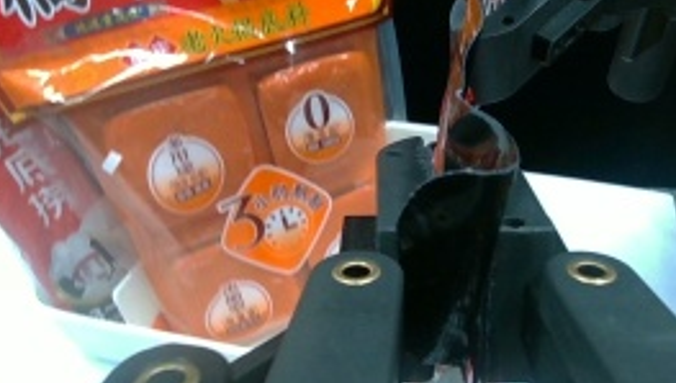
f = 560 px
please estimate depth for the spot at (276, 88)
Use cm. 26.6 centimeters
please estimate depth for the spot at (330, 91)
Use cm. 27.5 centimeters
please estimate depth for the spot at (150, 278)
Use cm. 28.5 centimeters
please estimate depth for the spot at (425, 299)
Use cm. 8.8 centimeters
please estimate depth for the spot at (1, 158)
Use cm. 24.8 centimeters
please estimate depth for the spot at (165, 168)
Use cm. 25.8 centimeters
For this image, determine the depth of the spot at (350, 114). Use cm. 28.4 centimeters
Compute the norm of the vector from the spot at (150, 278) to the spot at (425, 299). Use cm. 22.5 centimeters
